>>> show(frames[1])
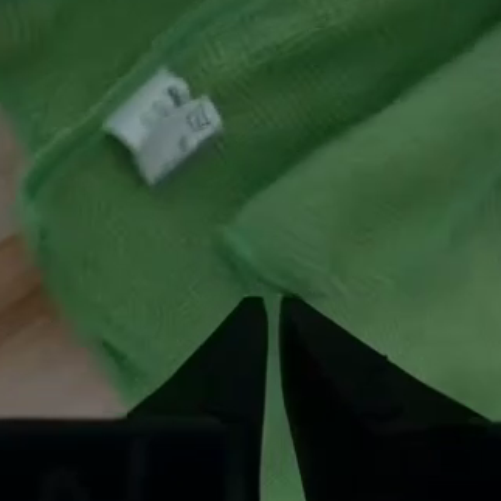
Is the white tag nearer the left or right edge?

Left.

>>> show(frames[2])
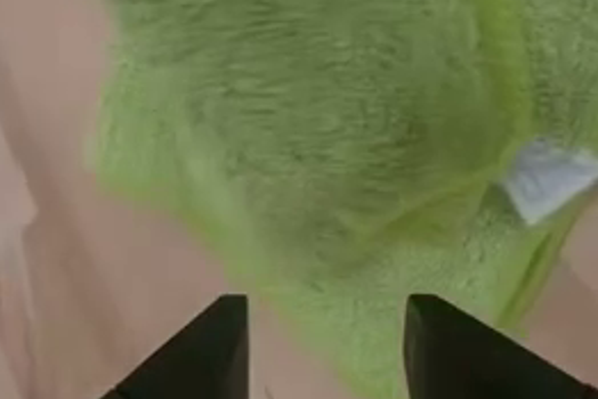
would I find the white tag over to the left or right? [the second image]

Right.

